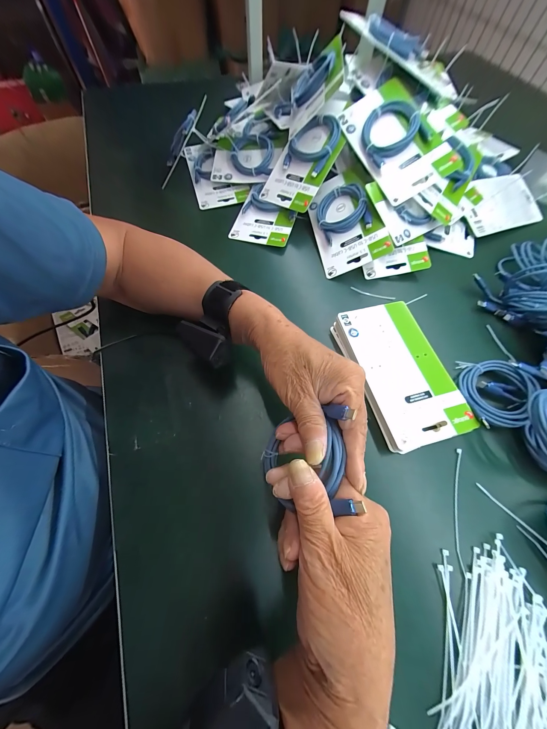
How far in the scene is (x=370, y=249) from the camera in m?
0.375

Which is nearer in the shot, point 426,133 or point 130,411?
point 130,411

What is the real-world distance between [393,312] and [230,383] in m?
0.237

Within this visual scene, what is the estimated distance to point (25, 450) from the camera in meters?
0.194

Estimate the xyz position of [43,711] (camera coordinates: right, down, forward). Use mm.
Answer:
(-258, 389, 284)

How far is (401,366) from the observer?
0.310 meters

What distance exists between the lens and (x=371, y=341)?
32.0 centimetres

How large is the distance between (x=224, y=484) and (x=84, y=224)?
30.0 centimetres

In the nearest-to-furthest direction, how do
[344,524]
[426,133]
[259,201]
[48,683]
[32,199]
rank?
[344,524]
[32,199]
[48,683]
[426,133]
[259,201]

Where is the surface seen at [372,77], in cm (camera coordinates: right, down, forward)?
(15.6, -45.1, 39.8)

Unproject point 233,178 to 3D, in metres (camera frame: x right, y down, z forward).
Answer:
(-0.074, -0.344, 0.468)

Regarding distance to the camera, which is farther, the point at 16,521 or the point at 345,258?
the point at 345,258

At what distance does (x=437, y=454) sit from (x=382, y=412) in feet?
0.250

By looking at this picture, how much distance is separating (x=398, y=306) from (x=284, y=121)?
0.417 meters

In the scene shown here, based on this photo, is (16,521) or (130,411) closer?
(16,521)

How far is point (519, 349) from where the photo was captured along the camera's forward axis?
36.3cm

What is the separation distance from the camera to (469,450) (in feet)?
0.968

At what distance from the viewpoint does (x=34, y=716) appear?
0.287 m

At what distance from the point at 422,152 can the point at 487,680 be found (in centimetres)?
57.2

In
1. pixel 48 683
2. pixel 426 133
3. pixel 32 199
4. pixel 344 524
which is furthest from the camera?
pixel 426 133

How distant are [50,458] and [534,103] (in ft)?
3.205

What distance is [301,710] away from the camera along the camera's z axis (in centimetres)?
14.5

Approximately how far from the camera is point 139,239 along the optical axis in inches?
11.97
